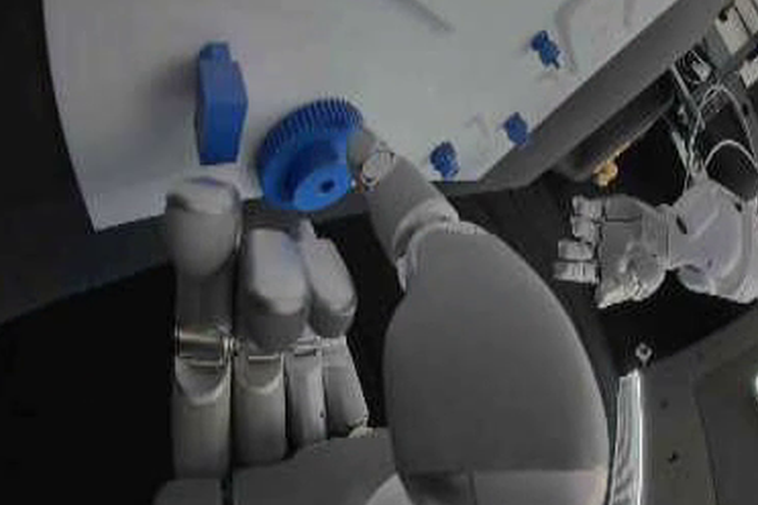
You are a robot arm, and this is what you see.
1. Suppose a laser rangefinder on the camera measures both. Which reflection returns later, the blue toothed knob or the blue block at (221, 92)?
The blue toothed knob
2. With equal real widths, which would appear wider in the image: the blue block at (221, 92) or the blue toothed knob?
The blue block
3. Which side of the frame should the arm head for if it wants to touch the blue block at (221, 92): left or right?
Left
